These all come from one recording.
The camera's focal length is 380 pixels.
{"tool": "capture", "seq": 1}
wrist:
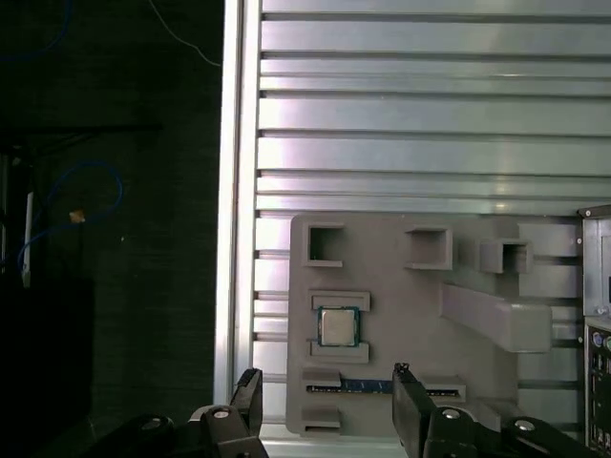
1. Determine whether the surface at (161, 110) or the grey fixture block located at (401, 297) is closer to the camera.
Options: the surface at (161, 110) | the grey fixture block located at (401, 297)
the grey fixture block located at (401, 297)
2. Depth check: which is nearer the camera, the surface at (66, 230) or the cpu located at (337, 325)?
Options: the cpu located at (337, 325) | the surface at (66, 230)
the cpu located at (337, 325)
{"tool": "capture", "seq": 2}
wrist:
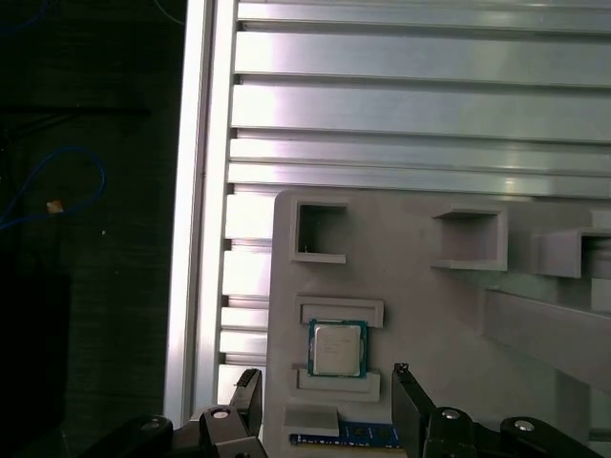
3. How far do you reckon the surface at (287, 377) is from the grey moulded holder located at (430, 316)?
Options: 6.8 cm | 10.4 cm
10.4 cm
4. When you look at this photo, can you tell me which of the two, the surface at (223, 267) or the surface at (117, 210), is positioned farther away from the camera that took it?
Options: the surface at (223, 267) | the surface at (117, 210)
the surface at (117, 210)
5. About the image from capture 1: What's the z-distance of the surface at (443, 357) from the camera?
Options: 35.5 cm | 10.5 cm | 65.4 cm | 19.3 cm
35.5 cm
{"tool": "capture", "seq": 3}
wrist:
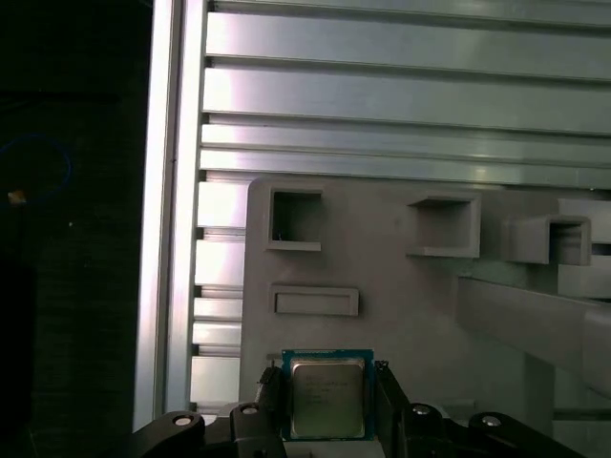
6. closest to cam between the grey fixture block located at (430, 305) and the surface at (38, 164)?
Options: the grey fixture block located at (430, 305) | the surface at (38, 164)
the grey fixture block located at (430, 305)
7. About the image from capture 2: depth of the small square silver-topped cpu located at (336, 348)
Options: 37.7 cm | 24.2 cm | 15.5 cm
24.2 cm
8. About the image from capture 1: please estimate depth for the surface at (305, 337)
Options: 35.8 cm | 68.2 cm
35.8 cm
